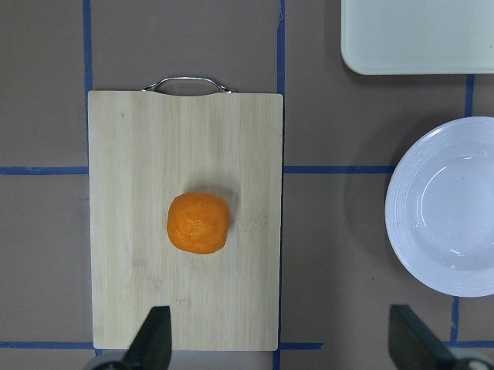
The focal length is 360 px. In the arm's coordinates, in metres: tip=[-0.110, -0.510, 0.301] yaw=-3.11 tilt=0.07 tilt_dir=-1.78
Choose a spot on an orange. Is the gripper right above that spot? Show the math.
Orange: at (197, 221)
Going straight down, the gripper lands at: (257, 220)
Error right in the image ≈ -0.066 m
Error up in the image ≈ 0.011 m
Image right, in the arm's axes = (cos(yaw), sin(yaw)) = (cos(-3.11), sin(-3.11)) = (-1.000, -0.032)
Image up, in the arm's axes = (-sin(yaw), cos(yaw)) = (0.032, -1.000)
Move = error right * image right + error up * image up = -0.066 * (-1.000, -0.032) + 0.011 * (0.032, -1.000) = (0.066, -0.009) m
Target = tip + move = (-0.110, -0.510) + (0.066, -0.009) = (-0.044, -0.519) m
Length of the move = sqrt(0.066^2 + (-0.009)^2) = 0.067 m
Lined up (within 0.02 m)? 0.067 >= 0.02, so no
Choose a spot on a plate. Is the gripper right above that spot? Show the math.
Plate: at (440, 196)
Going straight down, the gripper lands at: (257, 220)
Error right in the image ≈ 0.236 m
Error up in the image ≈ 0.026 m
Image right, in the arm's axes = (cos(yaw), sin(yaw)) = (cos(-3.11), sin(-3.11)) = (-1.000, -0.032)
Image up, in the arm's axes = (-sin(yaw), cos(yaw)) = (0.032, -1.000)
Move = error right * image right + error up * image up = 0.236 * (-1.000, -0.032) + 0.026 * (0.032, -1.000) = (-0.235, -0.034) m
Target = tip + move = (-0.110, -0.510) + (-0.235, -0.034) = (-0.345, -0.544) m
Length of the move = sqrt((-0.235)^2 + (-0.034)^2) = 0.237 m
Lined up (within 0.02 m)? 0.237 >= 0.02, so no
